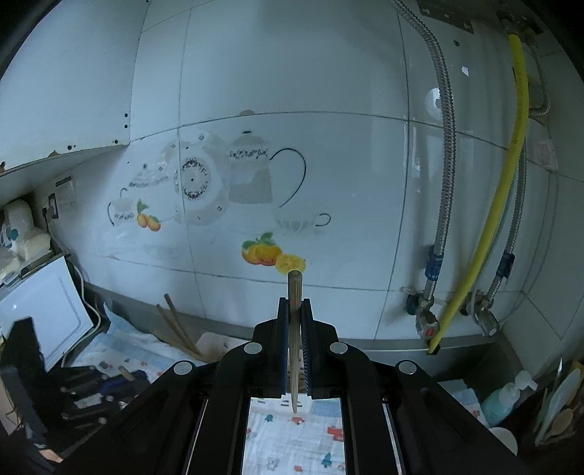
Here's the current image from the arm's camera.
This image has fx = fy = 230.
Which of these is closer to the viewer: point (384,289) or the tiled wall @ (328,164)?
The tiled wall @ (328,164)
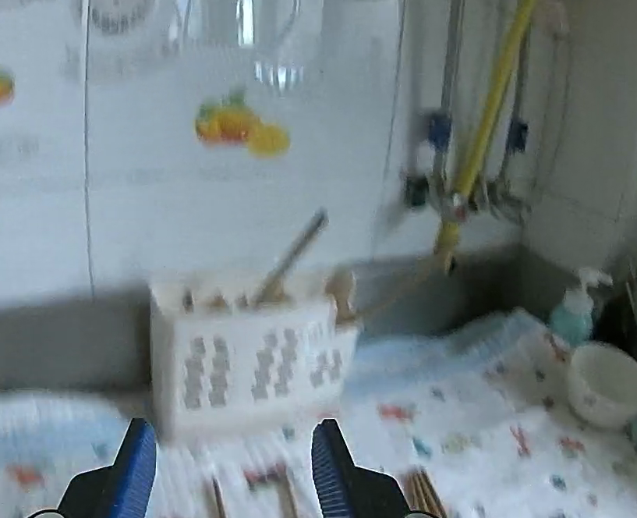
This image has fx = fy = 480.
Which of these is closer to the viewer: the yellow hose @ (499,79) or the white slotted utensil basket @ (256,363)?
The white slotted utensil basket
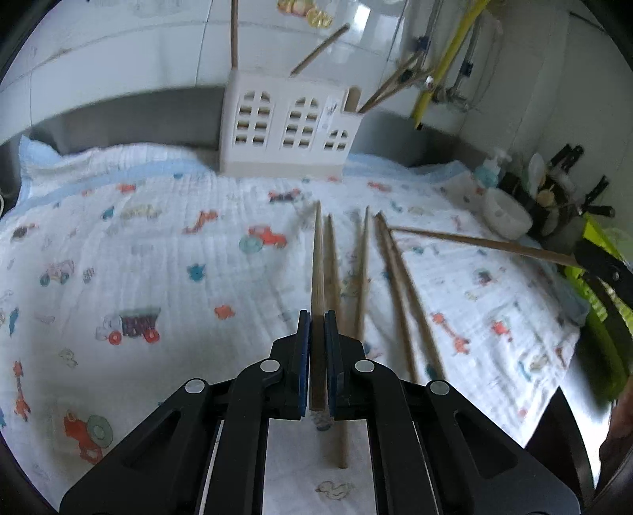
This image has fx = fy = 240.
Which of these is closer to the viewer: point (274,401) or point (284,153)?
Point (274,401)
